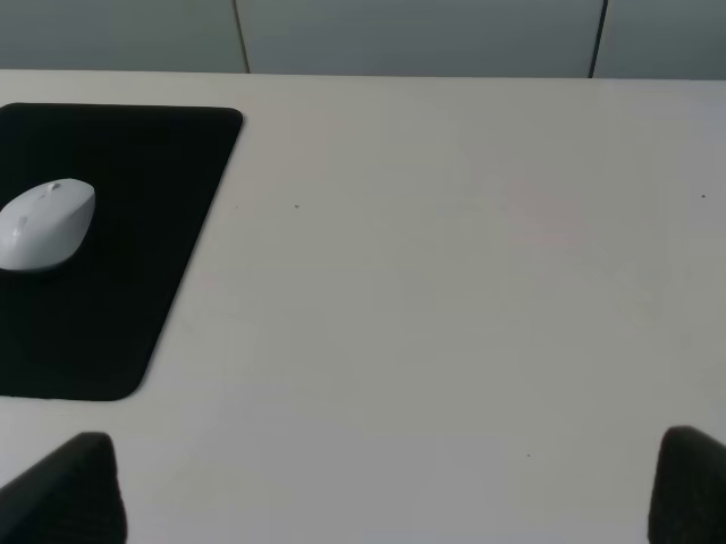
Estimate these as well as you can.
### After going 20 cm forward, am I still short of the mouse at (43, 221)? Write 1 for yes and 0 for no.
1

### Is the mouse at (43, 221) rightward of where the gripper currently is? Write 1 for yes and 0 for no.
0

